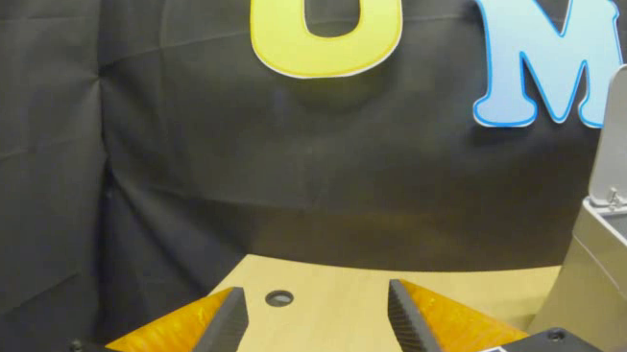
**Question:** How much more distant from the viewpoint is the spot at (213, 164) than the spot at (552, 135)?
A. 19.1 inches B. 8.8 inches C. 1.9 inches D. 4.1 inches
**Answer:** B. 8.8 inches

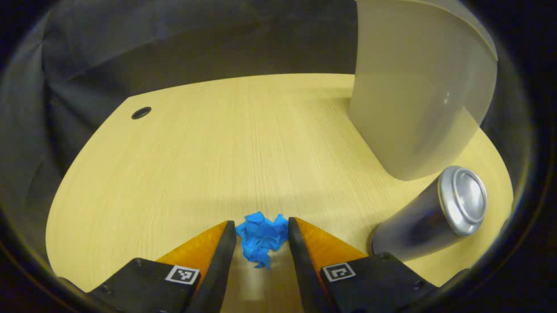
**Question:** How much more distant from the viewpoint is the spot at (341, 61) than the spot at (112, 151)?
A. 15.2 inches B. 8.5 inches C. 4.8 inches D. 2.7 inches
**Answer:** B. 8.5 inches

